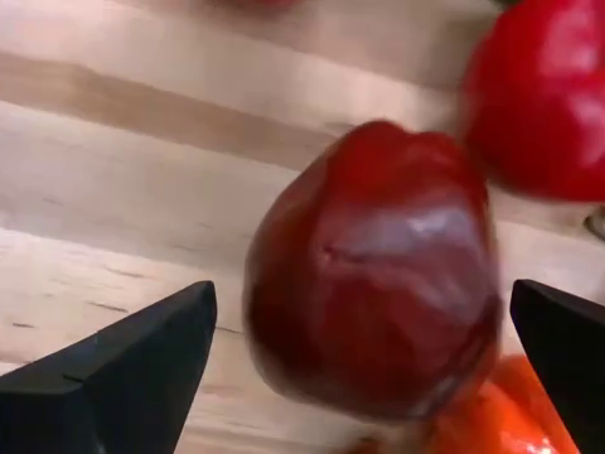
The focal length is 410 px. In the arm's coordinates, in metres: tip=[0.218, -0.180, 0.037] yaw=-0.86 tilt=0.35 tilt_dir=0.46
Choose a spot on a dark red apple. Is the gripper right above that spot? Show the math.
Dark red apple: pixel (372, 273)
Where the gripper would land: (373, 297)
Error right in the picture ≈ -0.004 m
Error up in the picture ≈ 0.009 m
Picture right, in the arm's axes = (cos(yaw), sin(yaw)) = (cos(-0.86), sin(-0.86)) = (0.652, -0.758)
Picture up, in the arm's axes = (-sin(yaw), cos(yaw)) = (0.758, 0.652)
Move = error right × picture right + error up × picture up = -0.004 × (0.652, -0.758) + 0.009 × (0.758, 0.652) = (0.004, 0.009) m
New position = tip + move = (0.218, -0.180) + (0.004, 0.009) = (0.222, -0.171) m
Length of the move = √(0.004² + 0.009²) = 0.010 m
Lined up (within 0.02 m)? 0.010 < 0.02, so yes
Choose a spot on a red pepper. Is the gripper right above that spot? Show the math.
Red pepper: pixel (558, 93)
Where the gripper would land: (373, 297)
Error right in the picture ≈ 0.053 m
Error up in the picture ≈ 0.056 m
Picture right, in the arm's axes = (cos(yaw), sin(yaw)) = (cos(-0.86), sin(-0.86)) = (0.652, -0.758)
Picture up, in the arm's axes = (-sin(yaw), cos(yaw)) = (0.758, 0.652)
Move = error right × picture right + error up × picture up = 0.053 × (0.652, -0.758) + 0.056 × (0.758, 0.652) = (0.077, -0.004) m
New position = tip + move = (0.218, -0.180) + (0.077, -0.004) = (0.295, -0.184) m
Length of the move = √(0.077² + (-0.004)²) = 0.077 m
Lined up (within 0.02 m)? 0.077 ≥ 0.02, so no
